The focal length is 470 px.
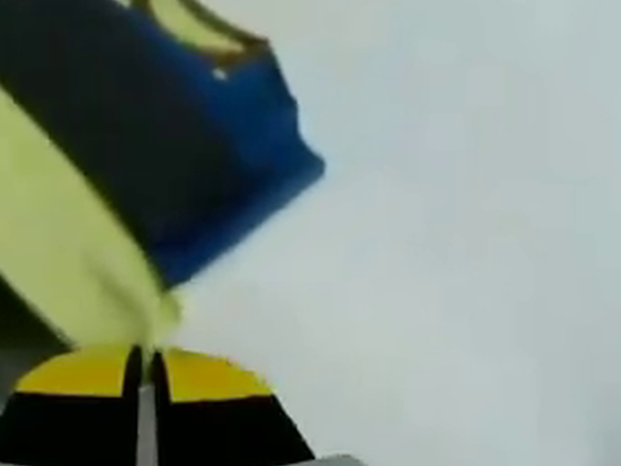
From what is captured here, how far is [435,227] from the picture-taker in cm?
39.0

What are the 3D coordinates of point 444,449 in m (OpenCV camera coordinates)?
(0.120, 0.173, 0.343)

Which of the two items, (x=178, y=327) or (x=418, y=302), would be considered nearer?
(x=178, y=327)

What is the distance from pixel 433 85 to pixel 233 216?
9.64 inches

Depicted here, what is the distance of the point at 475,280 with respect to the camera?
0.39m

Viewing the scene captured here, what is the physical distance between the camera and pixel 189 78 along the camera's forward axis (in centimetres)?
34.6

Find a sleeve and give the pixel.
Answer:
[27,185]

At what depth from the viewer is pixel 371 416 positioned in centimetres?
32.9

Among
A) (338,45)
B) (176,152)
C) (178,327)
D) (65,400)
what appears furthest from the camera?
(338,45)

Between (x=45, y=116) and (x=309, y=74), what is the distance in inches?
8.71

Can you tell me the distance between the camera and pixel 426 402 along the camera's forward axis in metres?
0.35

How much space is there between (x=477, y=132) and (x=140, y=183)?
32.0 centimetres

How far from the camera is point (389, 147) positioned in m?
0.40

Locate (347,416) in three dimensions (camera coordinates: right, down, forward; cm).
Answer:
(3.4, 13.1, 32.3)

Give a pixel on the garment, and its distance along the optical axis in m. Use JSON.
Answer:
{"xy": [123, 96], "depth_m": 0.323}

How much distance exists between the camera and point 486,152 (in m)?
0.44

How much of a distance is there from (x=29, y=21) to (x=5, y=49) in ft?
0.12

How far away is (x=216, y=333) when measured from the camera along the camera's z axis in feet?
1.00

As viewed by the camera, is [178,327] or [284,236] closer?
[178,327]
